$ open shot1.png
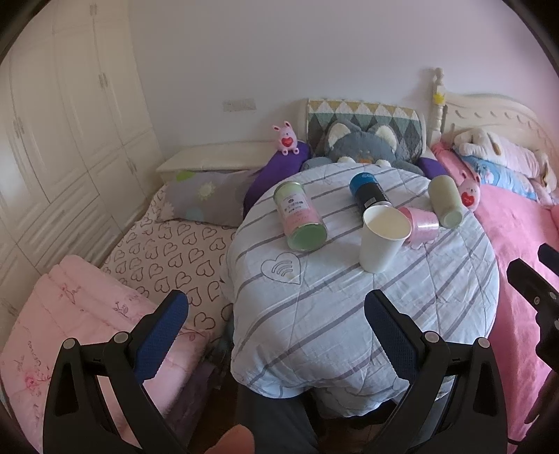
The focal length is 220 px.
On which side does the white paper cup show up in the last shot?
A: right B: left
A
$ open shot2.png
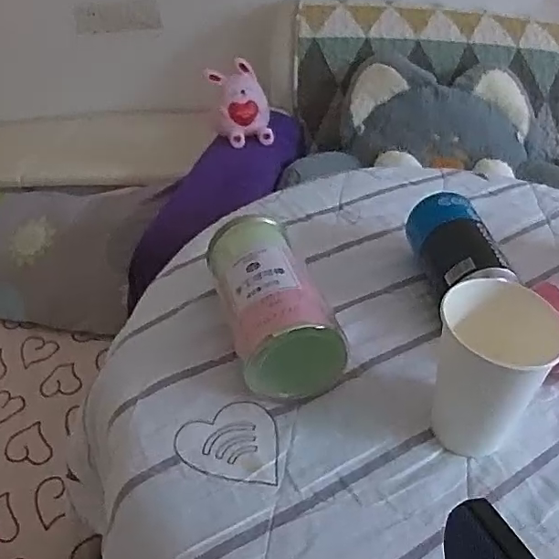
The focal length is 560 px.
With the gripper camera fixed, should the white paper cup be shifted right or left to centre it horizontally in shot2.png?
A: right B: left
B
